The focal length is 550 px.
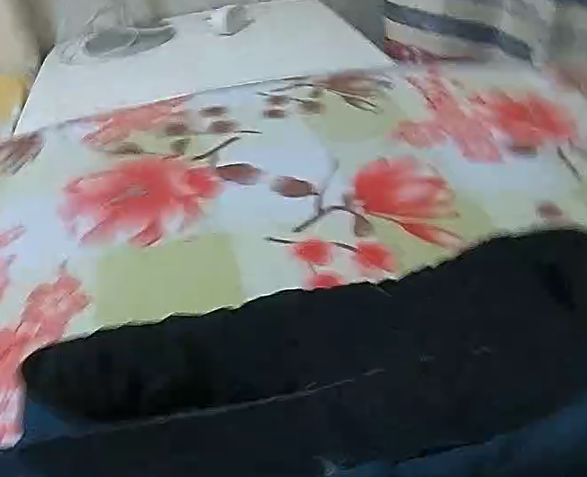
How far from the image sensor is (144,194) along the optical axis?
26.4cm

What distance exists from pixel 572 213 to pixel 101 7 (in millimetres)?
934

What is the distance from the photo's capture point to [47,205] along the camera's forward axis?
0.26 metres

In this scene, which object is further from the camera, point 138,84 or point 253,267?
point 138,84

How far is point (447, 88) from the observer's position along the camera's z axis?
35.0cm

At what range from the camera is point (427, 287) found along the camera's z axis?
0.18 metres

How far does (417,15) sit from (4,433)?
0.78m

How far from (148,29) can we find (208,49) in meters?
0.15

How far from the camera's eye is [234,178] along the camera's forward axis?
0.27m

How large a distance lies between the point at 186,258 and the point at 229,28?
728 mm

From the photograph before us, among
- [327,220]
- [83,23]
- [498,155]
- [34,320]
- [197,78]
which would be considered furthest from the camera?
[83,23]

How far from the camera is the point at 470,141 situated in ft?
0.97

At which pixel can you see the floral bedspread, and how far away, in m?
(162, 237), 0.238 m

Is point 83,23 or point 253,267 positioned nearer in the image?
point 253,267

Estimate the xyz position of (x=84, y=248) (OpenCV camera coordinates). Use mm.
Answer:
(-92, 2, 235)

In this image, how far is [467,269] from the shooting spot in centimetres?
19.1

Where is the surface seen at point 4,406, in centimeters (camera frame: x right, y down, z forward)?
(-10.3, 5.7, 17.1)

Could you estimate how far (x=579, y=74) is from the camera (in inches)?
15.44
